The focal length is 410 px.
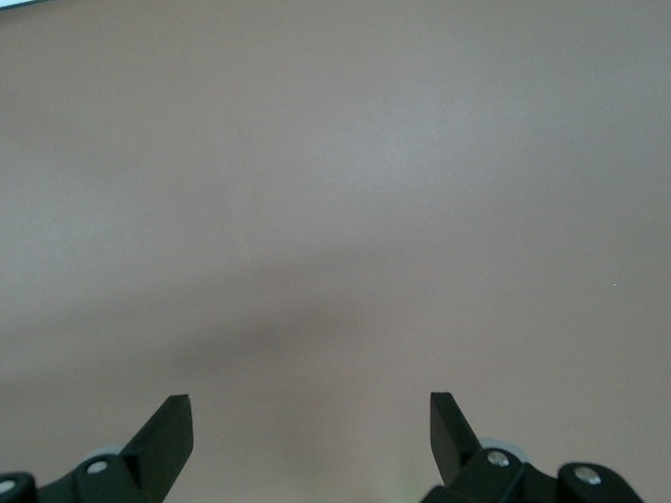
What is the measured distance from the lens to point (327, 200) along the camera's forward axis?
0.619 meters

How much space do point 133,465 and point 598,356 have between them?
28.25 inches

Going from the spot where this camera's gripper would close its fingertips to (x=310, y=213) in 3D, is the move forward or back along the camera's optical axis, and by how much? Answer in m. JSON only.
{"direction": "forward", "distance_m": 0.459}

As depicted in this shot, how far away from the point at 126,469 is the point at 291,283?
1.748 ft

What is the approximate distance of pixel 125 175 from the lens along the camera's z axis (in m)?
0.622

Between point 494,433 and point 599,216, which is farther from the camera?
point 494,433

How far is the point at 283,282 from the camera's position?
2.100 feet

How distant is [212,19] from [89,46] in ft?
0.619

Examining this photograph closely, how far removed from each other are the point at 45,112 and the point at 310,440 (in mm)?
667

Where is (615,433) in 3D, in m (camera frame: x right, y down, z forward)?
(0.457, 0.297, 0.661)

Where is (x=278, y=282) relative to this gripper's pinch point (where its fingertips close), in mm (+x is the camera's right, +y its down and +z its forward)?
(-83, -14, 477)

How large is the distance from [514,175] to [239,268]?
0.443 m

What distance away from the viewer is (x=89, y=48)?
596 millimetres

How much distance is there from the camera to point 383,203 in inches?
24.31

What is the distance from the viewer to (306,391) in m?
0.666

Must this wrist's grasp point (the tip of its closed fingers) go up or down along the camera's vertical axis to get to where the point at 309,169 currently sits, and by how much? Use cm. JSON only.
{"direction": "up", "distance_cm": 18.6}

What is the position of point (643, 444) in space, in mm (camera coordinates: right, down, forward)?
(502, 316, 662)

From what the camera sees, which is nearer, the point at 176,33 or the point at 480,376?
the point at 176,33

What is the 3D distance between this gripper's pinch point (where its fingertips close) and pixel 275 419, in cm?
56.4

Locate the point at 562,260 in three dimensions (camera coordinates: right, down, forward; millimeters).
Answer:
(346, 11, 621)

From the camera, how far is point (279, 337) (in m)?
0.654

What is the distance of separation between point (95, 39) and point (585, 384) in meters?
0.925

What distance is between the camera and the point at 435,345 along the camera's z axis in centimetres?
64.8

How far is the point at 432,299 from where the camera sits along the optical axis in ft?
2.089
